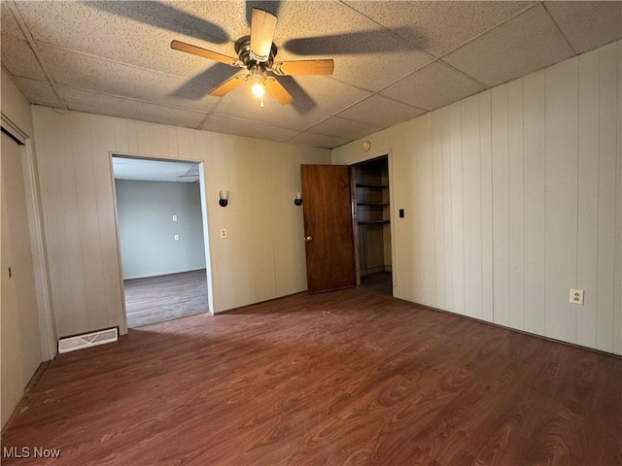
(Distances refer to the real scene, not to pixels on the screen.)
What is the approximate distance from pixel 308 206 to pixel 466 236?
2133mm

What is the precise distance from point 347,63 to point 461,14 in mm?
776

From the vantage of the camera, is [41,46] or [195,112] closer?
[41,46]

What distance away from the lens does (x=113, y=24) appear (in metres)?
1.55

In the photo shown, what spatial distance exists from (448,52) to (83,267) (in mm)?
3896

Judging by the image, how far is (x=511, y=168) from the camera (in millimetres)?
2453

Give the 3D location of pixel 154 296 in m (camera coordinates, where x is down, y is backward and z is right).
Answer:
(1.11, -4.52, -2.73)

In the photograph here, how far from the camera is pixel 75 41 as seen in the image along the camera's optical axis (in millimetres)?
1663

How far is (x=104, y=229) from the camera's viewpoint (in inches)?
111

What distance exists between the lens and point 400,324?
2.80 metres

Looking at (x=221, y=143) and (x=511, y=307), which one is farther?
(x=221, y=143)

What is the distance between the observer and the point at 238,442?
1422 millimetres

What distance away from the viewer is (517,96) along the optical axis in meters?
2.37

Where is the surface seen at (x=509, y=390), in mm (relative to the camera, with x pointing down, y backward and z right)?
(1046, -1717, 1316)

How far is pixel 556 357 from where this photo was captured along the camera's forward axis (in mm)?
2045

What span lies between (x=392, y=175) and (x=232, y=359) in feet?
9.59

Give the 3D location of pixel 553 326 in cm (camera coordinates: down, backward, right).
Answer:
(83, -228, 214)

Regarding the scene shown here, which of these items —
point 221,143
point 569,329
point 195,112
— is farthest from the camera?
point 221,143

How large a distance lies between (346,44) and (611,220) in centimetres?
237

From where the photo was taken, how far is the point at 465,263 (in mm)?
2877

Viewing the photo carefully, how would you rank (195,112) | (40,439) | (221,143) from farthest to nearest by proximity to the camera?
(221,143) > (195,112) > (40,439)

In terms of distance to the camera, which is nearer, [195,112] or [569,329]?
[569,329]

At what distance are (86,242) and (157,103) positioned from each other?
162 centimetres
